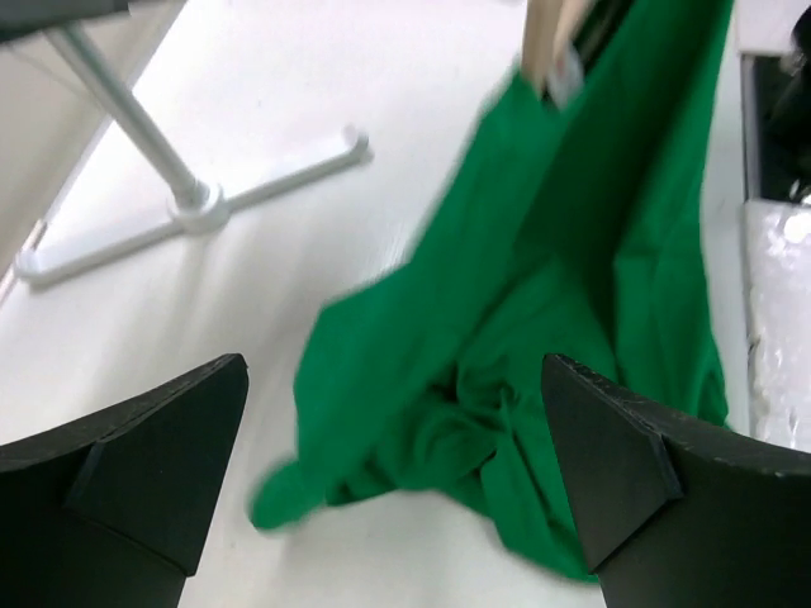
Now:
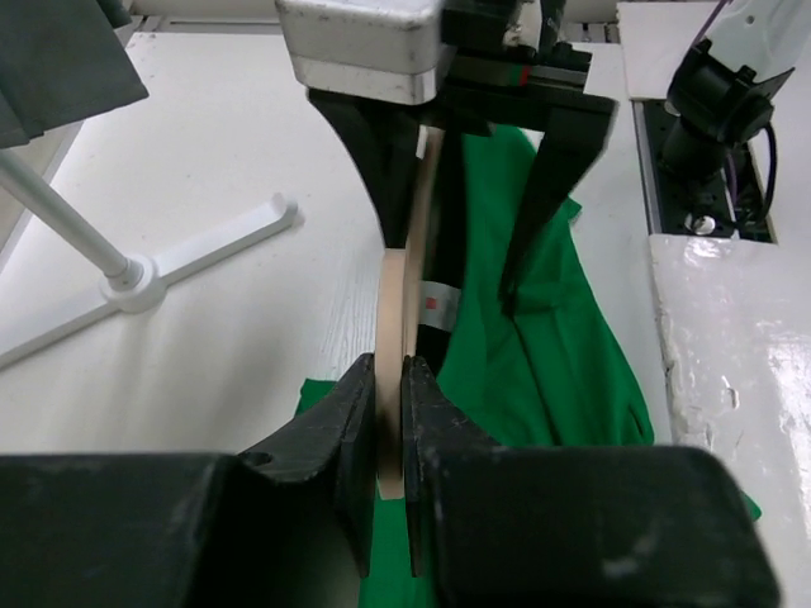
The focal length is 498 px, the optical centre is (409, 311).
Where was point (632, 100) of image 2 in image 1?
[743, 54]
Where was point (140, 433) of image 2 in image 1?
[195, 353]
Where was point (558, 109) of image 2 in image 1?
moved
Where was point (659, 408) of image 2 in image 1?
[738, 385]
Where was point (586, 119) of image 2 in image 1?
moved
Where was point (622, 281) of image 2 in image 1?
[709, 248]
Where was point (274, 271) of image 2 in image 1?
[338, 206]
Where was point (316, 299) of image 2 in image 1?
[379, 237]
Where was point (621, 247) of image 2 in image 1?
[711, 212]
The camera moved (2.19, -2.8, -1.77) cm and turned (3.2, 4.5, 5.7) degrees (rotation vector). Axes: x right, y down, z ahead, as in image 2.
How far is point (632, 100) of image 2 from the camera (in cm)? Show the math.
Match in image 1: (743, 54)
Lens distortion: small
Corrected for the turn = (743, 54) rotated by (-3.2, -4.5, -5.7) degrees = (658, 71)
Shift in y = 71 - 100 = -29 px
Pixels from centre = 71 - 311 = -240 px
Depth = (focal length × move down - pixels from centre × move ahead) / shift = (498 × (-2.8) - (-240) × (-1.77)) / (-29) = (-1394.4 - 424.8) / (-29) = -1819.2 / (-29) = 62.7 cm
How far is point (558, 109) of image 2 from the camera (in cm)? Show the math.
Match in image 1: it moved, so can't triangulate
Depth ≈ 16.5 cm
